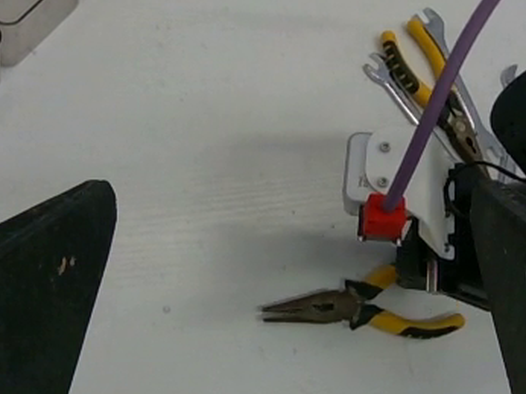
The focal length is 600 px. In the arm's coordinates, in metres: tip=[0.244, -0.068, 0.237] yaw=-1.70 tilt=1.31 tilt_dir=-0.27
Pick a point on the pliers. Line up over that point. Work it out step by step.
Pliers: at (326, 308)
Spot straight below the gripper: (122, 296)
Error right in the image ≈ 0.135 m
Error up in the image ≈ -0.003 m
Image right, in the arm's axes = (cos(yaw), sin(yaw)) = (cos(-1.70), sin(-1.70)) = (-0.129, -0.992)
Image up, in the arm's axes = (-sin(yaw), cos(yaw)) = (0.992, -0.129)
Move = error right × image right + error up × image up = 0.135 × (-0.129, -0.992) + (-0.003) × (0.992, -0.129) = (-0.020, -0.134) m
Target = tip + move = (0.244, -0.068) + (-0.020, -0.134) = (0.224, -0.202) m
Distance to move = √((-0.020)² + (-0.134)²) = 0.135 m
Lined up already (within 0.02 m)? 0.135 ≥ 0.02, so no
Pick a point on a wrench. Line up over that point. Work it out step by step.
Wrench: at (434, 20)
Spot straight below the gripper: (122, 296)
Error right in the image ≈ 0.254 m
Error up in the image ≈ 0.260 m
Image right, in the arm's axes = (cos(yaw), sin(yaw)) = (cos(-1.70), sin(-1.70)) = (-0.129, -0.992)
Image up, in the arm's axes = (-sin(yaw), cos(yaw)) = (0.992, -0.129)
Move = error right × image right + error up × image up = 0.254 × (-0.129, -0.992) + 0.260 × (0.992, -0.129) = (0.225, -0.286) m
Target = tip + move = (0.244, -0.068) + (0.225, -0.286) = (0.469, -0.354) m
Distance to move = √(0.225² + (-0.286)²) = 0.364 m
Lined up already (within 0.02 m)? 0.364 ≥ 0.02, so no
